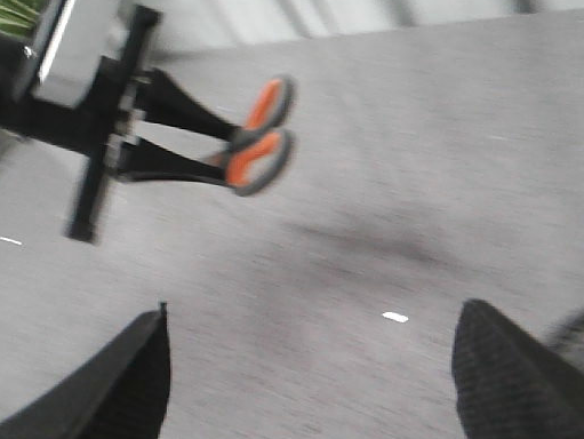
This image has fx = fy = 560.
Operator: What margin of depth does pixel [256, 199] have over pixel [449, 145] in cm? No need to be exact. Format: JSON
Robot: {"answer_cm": 10}
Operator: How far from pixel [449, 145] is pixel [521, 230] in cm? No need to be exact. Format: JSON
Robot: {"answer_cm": 13}
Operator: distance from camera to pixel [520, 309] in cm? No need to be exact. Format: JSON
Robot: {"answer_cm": 35}
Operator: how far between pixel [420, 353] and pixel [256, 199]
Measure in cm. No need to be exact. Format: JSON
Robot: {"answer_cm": 28}
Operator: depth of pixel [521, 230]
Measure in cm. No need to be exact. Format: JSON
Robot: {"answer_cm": 40}
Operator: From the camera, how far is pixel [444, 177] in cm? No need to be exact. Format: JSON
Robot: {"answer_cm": 48}
